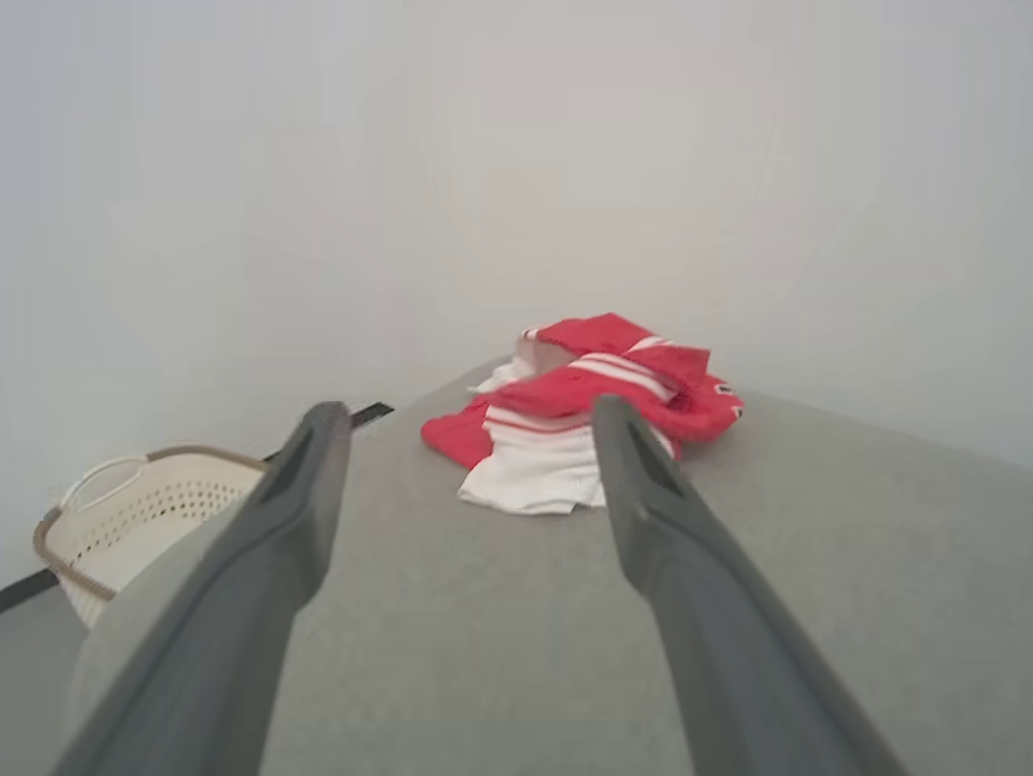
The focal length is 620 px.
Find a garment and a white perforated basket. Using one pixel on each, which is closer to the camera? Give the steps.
Garment: at (517, 435), depth ≈ 40.9 cm
White perforated basket: at (102, 534), depth ≈ 77.3 cm
Comparison: 40.9 < 77.3
Answer: garment
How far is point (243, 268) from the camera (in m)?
0.858
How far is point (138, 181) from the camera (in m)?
0.721
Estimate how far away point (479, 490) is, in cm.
39.4
